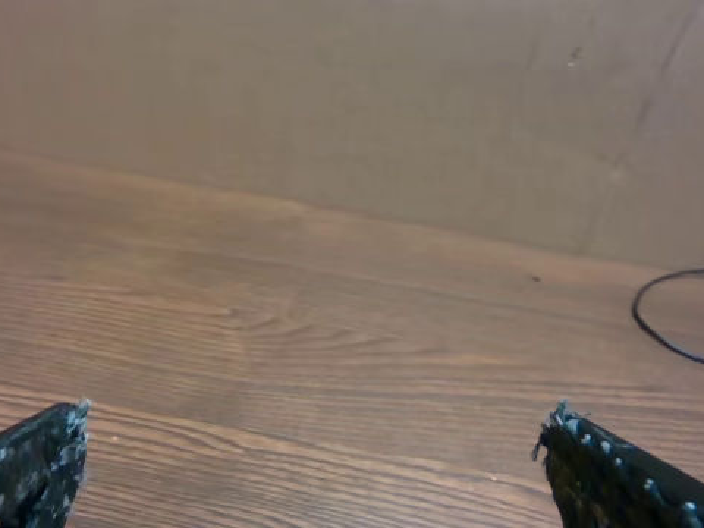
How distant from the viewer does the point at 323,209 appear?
2.034 feet

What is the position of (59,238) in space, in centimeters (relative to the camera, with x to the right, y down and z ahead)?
(-28.6, -2.5, 44.5)

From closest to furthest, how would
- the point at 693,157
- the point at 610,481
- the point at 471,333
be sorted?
the point at 610,481 < the point at 471,333 < the point at 693,157

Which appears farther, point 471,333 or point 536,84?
point 536,84

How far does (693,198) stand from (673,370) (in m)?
0.272

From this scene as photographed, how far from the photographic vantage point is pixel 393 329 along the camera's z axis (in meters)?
0.419

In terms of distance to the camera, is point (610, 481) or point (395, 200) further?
point (395, 200)

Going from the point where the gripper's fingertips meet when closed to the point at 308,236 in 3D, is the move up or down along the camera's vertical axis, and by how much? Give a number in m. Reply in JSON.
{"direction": "up", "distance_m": 0.065}

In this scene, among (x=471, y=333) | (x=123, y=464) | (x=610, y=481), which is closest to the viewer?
(x=610, y=481)

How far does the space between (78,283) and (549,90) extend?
532 millimetres

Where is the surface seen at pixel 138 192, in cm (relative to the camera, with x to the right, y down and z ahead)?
(-26.0, -8.6, 56.2)

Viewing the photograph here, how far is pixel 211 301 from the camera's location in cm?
40.3

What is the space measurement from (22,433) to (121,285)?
0.357 m

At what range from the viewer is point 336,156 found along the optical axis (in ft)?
1.965

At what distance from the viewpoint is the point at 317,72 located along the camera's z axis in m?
0.555

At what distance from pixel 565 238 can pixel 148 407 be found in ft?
1.793

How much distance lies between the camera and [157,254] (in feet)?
1.484

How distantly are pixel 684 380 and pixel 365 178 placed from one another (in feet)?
1.280

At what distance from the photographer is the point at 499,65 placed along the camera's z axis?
545 mm

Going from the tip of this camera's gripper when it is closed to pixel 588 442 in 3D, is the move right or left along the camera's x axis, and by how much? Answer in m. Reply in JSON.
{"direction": "right", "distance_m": 0.048}

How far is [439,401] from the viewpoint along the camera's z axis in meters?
0.354

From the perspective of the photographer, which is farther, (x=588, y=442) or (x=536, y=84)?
(x=536, y=84)

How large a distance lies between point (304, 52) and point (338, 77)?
0.156ft

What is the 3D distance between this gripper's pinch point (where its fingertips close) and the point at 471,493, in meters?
0.234

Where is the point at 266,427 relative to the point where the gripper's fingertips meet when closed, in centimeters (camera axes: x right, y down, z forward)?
(-4.8, 7.1, 20.6)

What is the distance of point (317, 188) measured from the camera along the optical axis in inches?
24.38

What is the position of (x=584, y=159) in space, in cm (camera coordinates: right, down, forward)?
(27.9, -12.6, 59.0)
